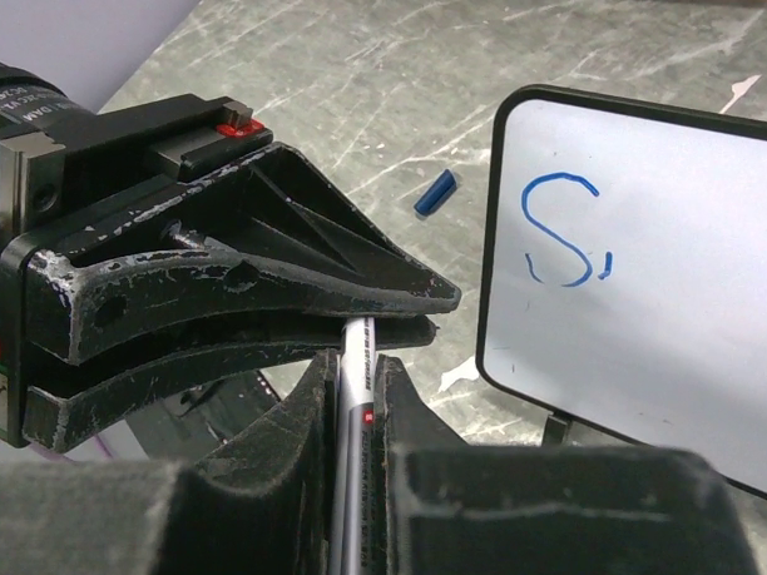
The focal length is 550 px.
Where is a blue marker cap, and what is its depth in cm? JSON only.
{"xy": [445, 184], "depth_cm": 44.1}
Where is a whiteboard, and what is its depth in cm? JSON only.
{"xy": [696, 284], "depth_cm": 25.1}
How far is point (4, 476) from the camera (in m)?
0.034
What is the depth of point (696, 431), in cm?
30.7
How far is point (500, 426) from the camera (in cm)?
39.1
